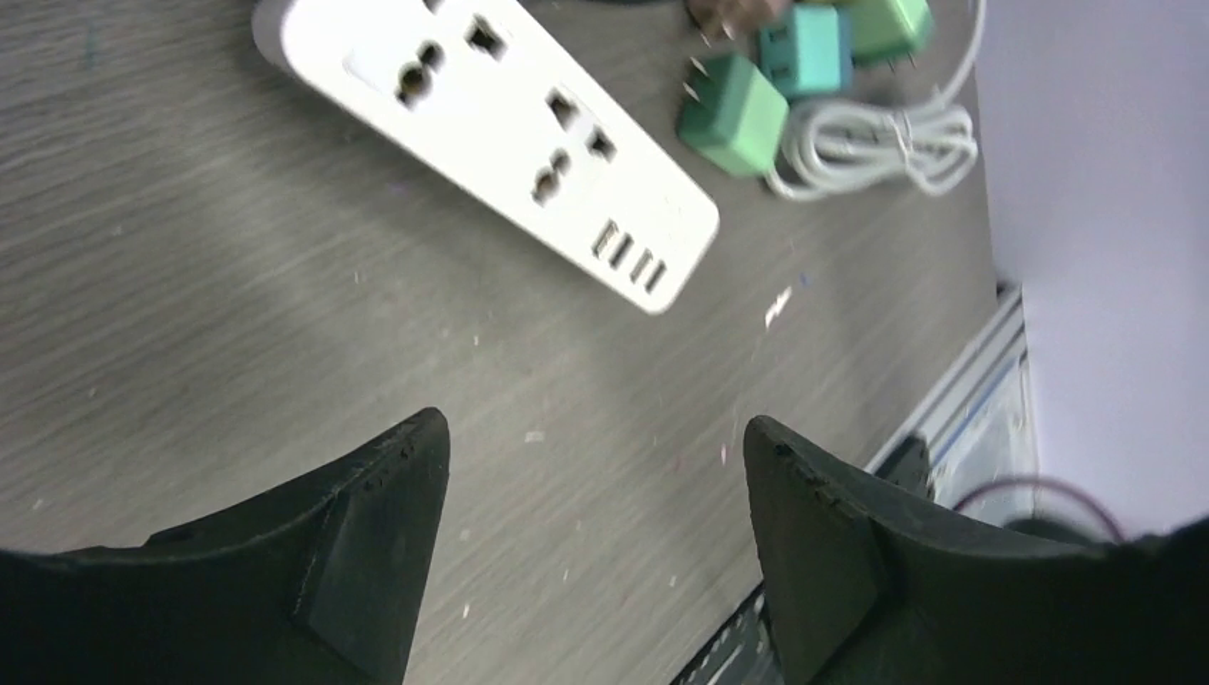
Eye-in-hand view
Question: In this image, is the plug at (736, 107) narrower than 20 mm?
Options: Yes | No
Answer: No

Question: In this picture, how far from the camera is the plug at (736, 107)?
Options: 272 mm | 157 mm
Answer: 272 mm

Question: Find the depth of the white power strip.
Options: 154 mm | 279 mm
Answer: 154 mm

